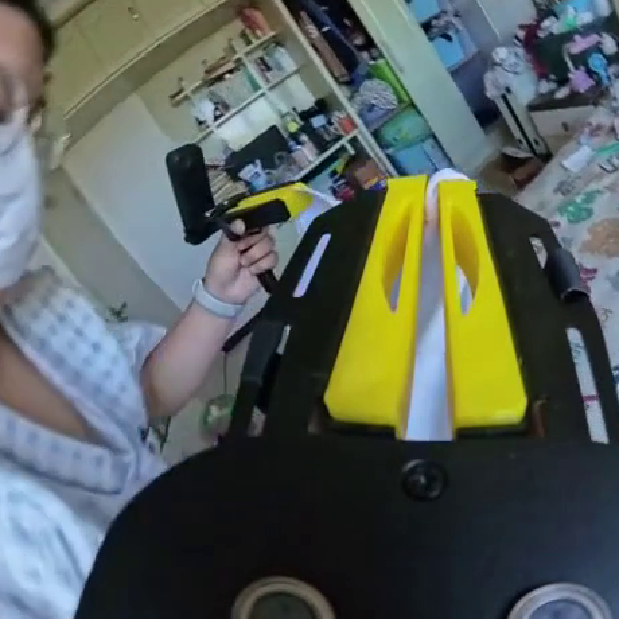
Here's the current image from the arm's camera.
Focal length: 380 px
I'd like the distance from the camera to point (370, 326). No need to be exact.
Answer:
8 centimeters.
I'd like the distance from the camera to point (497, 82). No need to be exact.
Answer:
162 centimeters.
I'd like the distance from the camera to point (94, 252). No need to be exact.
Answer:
242 centimeters.
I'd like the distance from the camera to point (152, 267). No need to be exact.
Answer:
292 centimeters.
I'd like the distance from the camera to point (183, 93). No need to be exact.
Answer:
236 centimeters.
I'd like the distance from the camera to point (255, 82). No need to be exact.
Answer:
239 centimeters.
